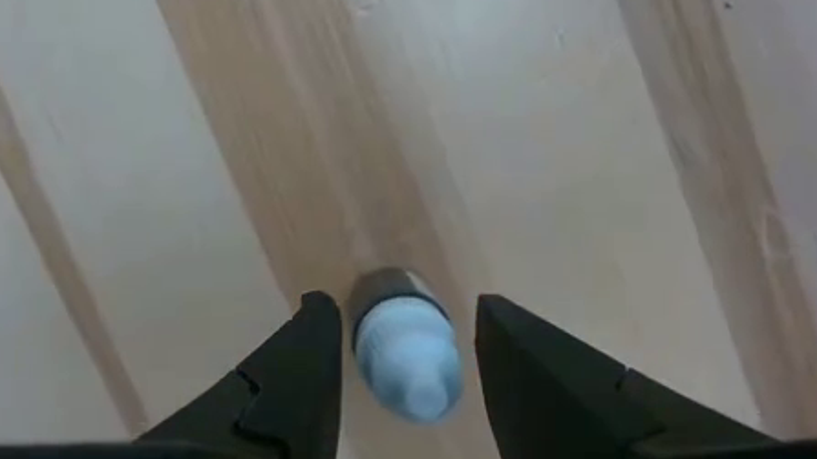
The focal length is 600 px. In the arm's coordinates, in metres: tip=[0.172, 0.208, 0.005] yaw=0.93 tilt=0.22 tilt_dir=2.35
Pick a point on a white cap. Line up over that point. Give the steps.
White cap: at (406, 346)
Spot straight below the gripper: (410, 315)
Offset right in the picture ≈ -0.002 m
Offset up in the picture ≈ -0.002 m
Picture right, in the arm's axes = (cos(yaw), sin(yaw)) = (cos(0.93), sin(0.93)) = (0.598, 0.802)
Picture up, in the arm's axes = (-sin(yaw), cos(yaw)) = (-0.802, 0.598)
Move = offset right × picture right + offset up × picture up = -0.002 × (0.598, 0.802) + (-0.002) × (-0.802, 0.598) = (0.000, -0.003) m
New position = tip + move = (0.172, 0.208) + (0.000, -0.003) = (0.172, 0.205) m
Distance to move = √(0.000² + (-0.003)²) = 0.003 m
Lined up before the move (within 0.02 m)? 0.003 < 0.02, so yes
